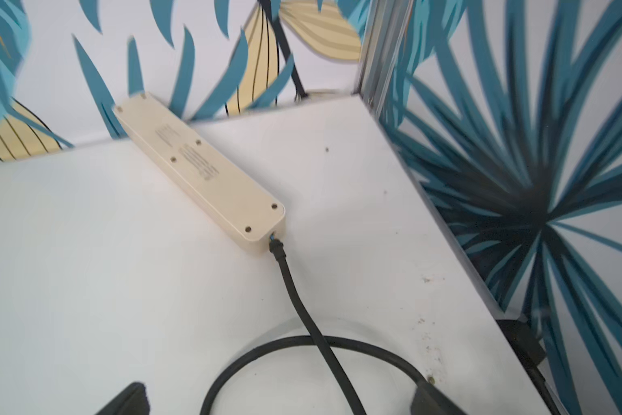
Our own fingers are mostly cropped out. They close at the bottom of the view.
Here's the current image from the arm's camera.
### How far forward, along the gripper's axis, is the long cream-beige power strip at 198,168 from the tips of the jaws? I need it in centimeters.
21 cm from the fingertips.

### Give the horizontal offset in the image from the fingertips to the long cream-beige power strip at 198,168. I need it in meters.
It comes to 0.08 m to the left.

